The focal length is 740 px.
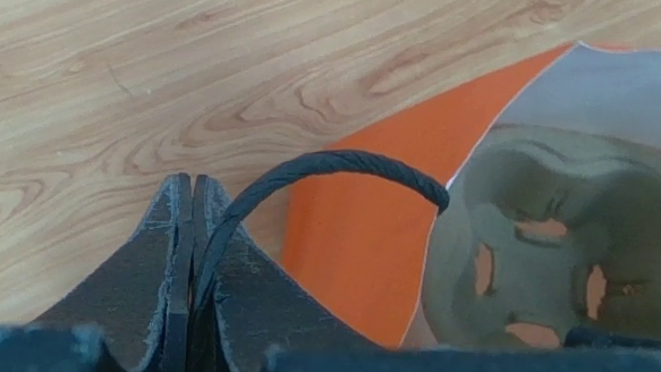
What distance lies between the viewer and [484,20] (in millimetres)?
502

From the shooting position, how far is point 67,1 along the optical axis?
0.435 metres

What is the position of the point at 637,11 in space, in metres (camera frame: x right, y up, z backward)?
(0.204, 0.119, -0.531)

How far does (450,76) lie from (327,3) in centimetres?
9.2

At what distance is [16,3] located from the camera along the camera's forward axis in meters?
0.427

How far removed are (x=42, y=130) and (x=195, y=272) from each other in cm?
36.4

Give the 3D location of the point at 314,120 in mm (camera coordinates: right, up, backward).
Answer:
(-11, 41, -463)

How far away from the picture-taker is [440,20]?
0.494m

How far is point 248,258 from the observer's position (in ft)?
0.329

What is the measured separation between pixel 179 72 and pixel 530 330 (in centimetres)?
24.6

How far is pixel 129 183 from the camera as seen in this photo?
0.429 metres

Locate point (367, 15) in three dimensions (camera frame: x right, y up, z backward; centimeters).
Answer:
(2.3, 11.1, -48.3)

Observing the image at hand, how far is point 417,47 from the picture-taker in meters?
0.488

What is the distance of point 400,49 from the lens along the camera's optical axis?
0.485 metres

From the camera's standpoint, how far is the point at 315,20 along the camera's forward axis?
47.3 centimetres

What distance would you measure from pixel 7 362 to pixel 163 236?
0.244ft
